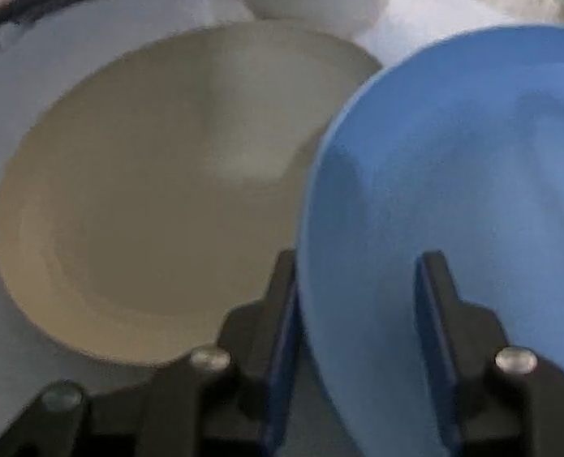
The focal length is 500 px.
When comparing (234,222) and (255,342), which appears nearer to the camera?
(255,342)

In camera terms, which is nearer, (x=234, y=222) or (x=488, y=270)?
(x=488, y=270)

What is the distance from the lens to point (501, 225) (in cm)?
15.0

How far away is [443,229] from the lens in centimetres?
14.6

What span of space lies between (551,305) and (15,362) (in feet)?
0.656

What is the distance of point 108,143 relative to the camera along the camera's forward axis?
241 mm

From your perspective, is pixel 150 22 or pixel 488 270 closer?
pixel 488 270

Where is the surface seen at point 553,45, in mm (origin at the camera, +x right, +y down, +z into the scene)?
(104, -69, 162)

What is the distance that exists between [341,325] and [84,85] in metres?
0.207

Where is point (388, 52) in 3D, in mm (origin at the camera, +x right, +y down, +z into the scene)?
(58, -98, 260)

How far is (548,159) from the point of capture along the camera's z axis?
0.160 metres

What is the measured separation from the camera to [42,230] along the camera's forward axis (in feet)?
0.678

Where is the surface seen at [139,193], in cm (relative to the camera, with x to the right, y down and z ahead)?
(-6.6, -1.5, 22.5)

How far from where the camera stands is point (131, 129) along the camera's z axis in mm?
246

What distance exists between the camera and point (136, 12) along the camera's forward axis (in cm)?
34.9

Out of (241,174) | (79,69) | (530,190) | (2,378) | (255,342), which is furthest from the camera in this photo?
(79,69)

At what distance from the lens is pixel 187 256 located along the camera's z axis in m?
0.198

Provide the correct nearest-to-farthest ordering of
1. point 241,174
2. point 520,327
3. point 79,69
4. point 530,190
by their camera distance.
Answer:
point 520,327, point 530,190, point 241,174, point 79,69

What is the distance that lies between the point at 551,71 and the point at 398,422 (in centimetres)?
14.6

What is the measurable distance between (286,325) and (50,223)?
0.157 meters

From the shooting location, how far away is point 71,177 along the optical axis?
0.743 ft

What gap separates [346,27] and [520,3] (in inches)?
4.79
